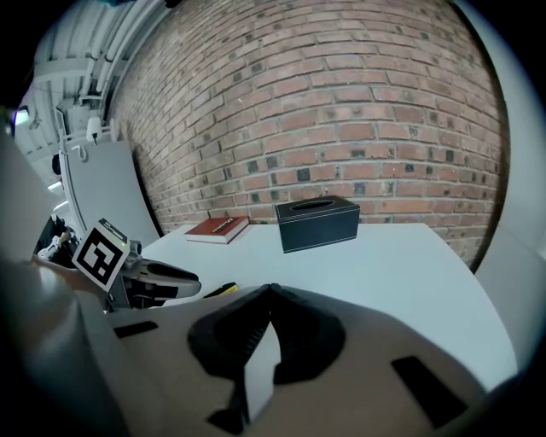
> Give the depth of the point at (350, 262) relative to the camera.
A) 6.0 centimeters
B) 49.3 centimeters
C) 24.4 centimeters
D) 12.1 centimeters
C
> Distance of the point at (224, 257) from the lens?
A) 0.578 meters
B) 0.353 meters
B
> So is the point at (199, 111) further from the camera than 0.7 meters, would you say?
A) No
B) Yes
A
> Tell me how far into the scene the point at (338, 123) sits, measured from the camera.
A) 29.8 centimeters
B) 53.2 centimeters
A
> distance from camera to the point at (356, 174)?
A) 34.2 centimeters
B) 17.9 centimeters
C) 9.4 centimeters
A
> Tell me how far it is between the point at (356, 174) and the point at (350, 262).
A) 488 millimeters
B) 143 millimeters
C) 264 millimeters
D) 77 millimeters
C
